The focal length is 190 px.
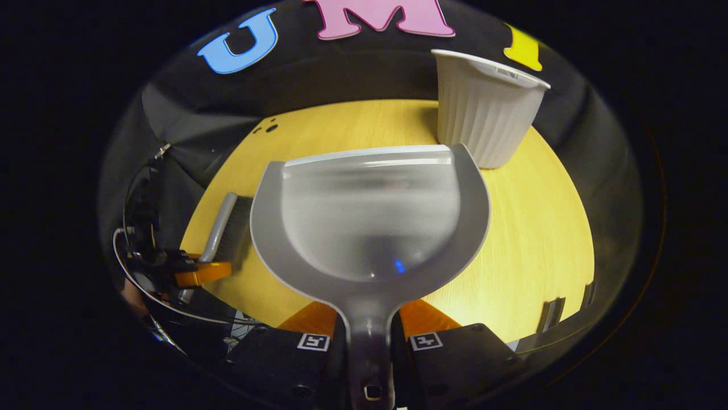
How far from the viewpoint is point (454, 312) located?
0.15m

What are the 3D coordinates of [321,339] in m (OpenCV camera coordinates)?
(-0.021, 0.071, 0.065)

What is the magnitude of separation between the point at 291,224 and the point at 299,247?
0.095ft

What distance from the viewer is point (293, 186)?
0.19 meters

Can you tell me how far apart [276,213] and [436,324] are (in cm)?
17.5

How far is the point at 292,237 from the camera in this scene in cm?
16.8

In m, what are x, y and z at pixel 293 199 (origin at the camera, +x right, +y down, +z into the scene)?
(-0.078, -0.013, 0.187)

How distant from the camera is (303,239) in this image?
6.66 inches

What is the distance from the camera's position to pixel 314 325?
8.3cm

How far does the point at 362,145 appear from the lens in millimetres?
291

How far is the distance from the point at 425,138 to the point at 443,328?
11.85 inches

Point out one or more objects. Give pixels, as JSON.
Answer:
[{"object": "wooden desktop", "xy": [529, 239]}, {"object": "broom", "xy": [219, 228]}, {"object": "garbage bin", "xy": [486, 114]}, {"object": "dustpan", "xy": [369, 222]}]

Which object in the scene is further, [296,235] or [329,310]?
[296,235]

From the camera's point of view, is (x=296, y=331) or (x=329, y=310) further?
(x=329, y=310)

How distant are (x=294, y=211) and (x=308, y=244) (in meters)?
0.04

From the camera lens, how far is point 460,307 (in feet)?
0.50

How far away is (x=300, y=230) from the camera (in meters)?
0.17
